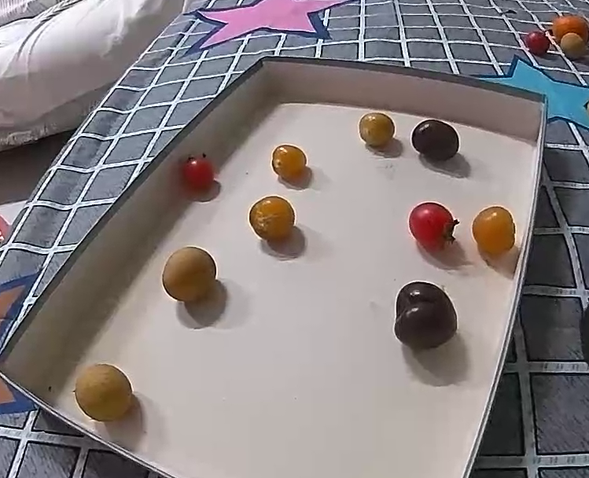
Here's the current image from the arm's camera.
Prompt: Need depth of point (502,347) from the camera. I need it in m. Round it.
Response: 0.16 m

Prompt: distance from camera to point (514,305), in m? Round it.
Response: 0.17 m

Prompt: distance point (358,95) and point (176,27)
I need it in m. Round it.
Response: 0.32 m

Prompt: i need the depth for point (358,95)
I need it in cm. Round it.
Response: 35 cm

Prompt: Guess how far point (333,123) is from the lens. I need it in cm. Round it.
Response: 34 cm

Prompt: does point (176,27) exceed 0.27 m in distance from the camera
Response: yes

